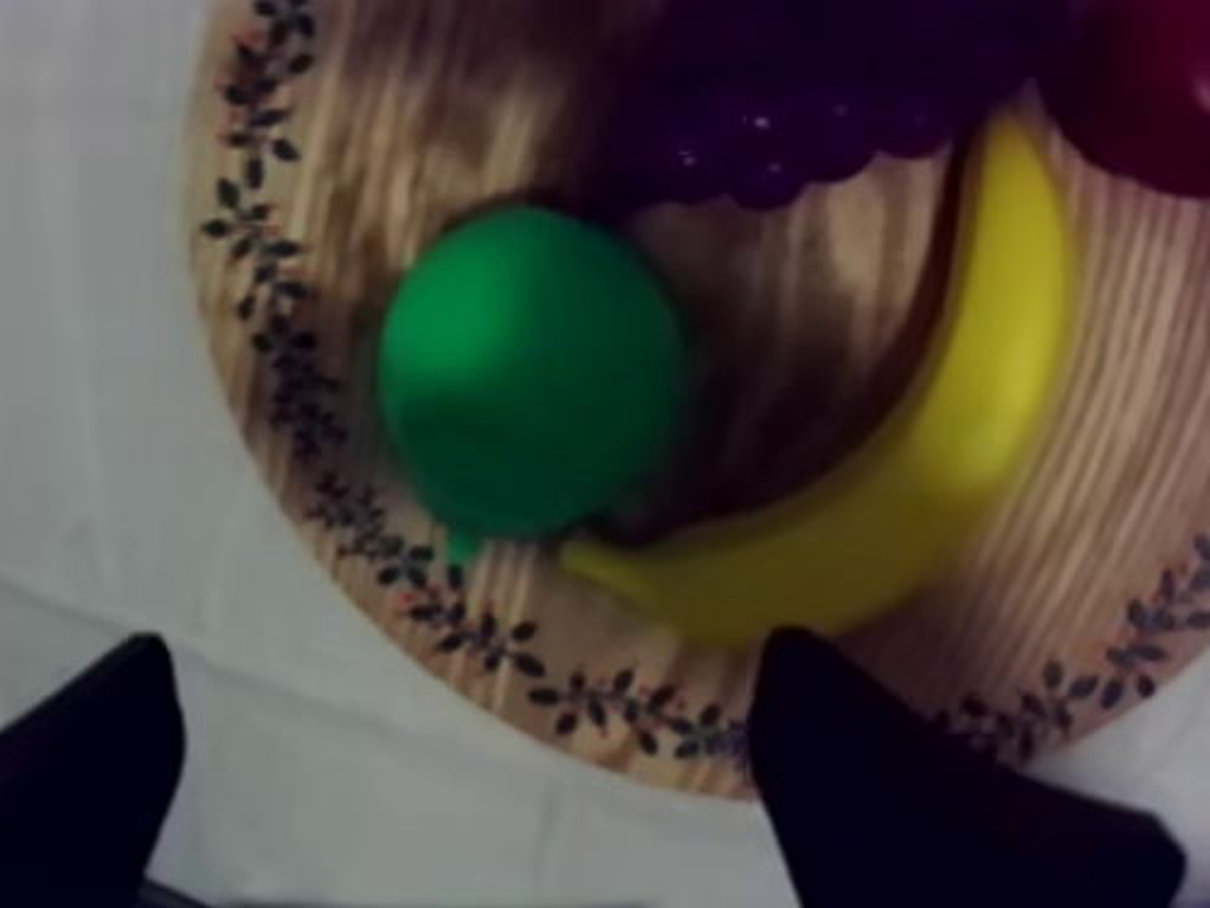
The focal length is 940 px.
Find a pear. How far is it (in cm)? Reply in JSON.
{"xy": [534, 368], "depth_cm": 18.0}
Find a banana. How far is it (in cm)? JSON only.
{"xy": [923, 462], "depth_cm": 17.8}
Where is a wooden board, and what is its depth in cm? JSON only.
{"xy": [390, 146], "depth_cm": 22.7}
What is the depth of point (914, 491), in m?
0.18
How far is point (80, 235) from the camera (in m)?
0.27
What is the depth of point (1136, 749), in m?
0.21
